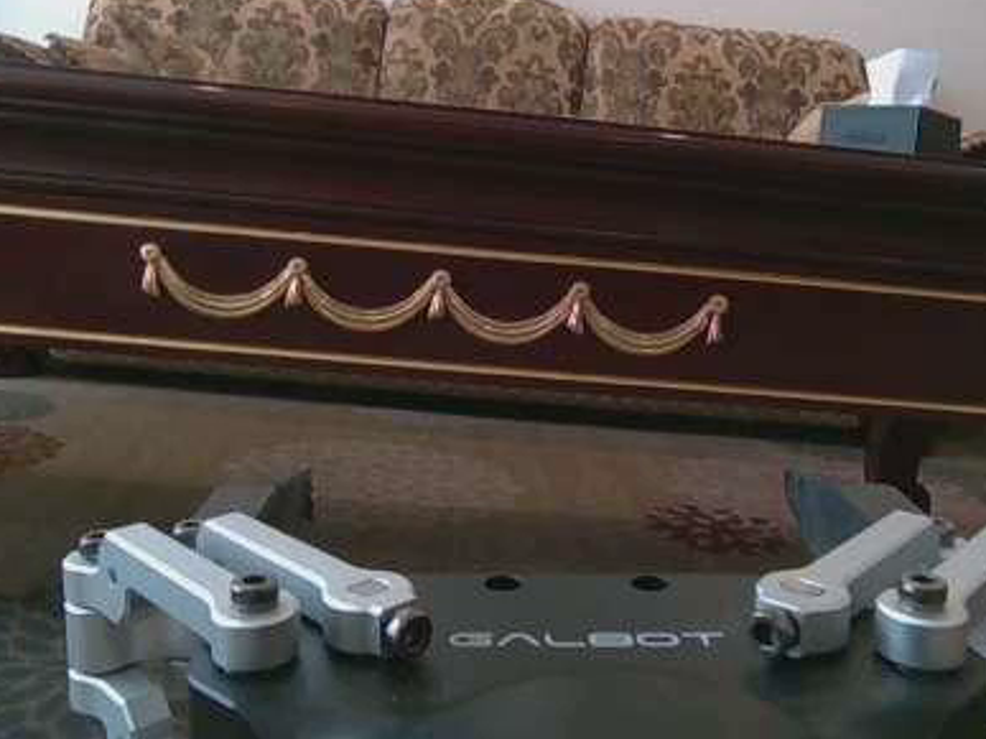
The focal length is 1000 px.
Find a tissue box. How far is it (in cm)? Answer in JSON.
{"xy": [862, 126], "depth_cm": 114.9}
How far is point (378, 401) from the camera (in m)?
1.99
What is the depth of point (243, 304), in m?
0.76
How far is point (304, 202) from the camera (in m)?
0.76
